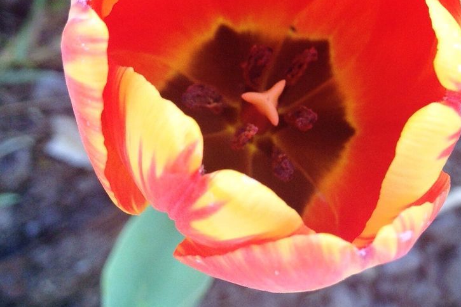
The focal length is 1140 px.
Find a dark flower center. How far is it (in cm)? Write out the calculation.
Location: (265, 109)
Opposite edges: (198, 47), (330, 168)
Size in pixels = sqrt((330 - 198)^2 + (168 - 47)^2) = 179 px
Physical size ≈ 3.2 cm
Depth = focal length * physical size / size in pixels = 1140 * 3.2 / 179 = 20.4 cm
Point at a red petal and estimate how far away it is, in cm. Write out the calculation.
Location: (313, 253)
Opposite edges: (189, 266), (435, 214)
Size in pixels = sqrt((435 - 189)^2 + (266 - 214)^2) = 251 px
Physical size ≈ 3.5 cm
Depth = focal length * physical size / size in pixels = 1140 * 3.5 / 251 = 15.9 cm
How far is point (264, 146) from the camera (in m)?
0.199
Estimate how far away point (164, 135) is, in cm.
15.9
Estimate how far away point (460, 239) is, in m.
0.262
